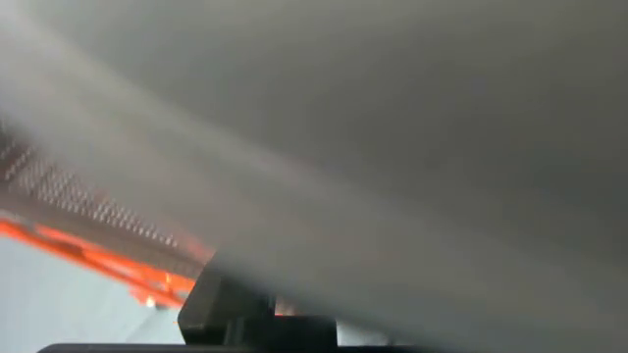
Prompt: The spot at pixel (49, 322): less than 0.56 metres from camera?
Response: No

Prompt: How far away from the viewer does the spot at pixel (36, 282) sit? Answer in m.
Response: 1.099 metres

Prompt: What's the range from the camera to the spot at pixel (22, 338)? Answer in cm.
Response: 101.6 centimetres

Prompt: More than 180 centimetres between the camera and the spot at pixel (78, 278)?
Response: No

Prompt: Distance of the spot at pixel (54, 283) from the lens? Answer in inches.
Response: 43.5 inches

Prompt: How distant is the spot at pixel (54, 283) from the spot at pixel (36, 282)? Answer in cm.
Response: 5.6 centimetres

